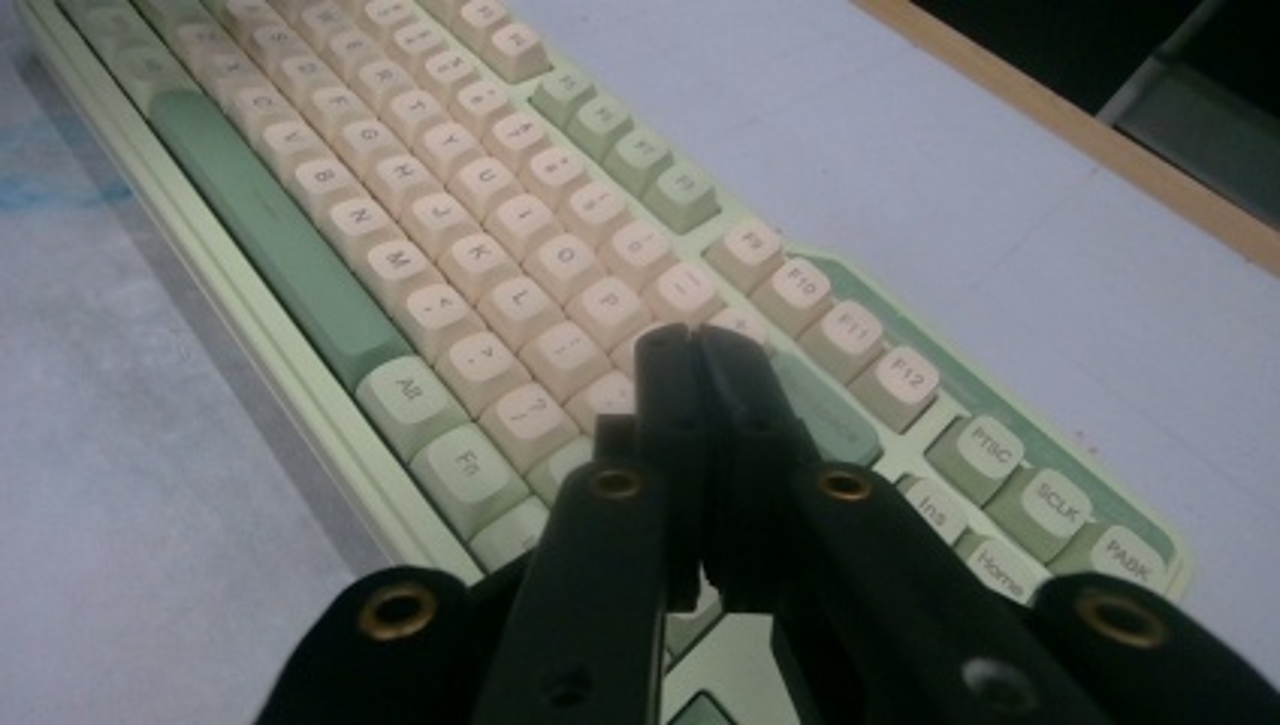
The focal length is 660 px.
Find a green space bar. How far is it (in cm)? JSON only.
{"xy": [357, 339], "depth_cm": 15.7}
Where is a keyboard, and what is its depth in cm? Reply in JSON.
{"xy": [439, 222], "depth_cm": 18.1}
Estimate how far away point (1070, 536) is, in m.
0.154
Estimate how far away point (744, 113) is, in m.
0.299
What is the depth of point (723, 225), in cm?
20.4
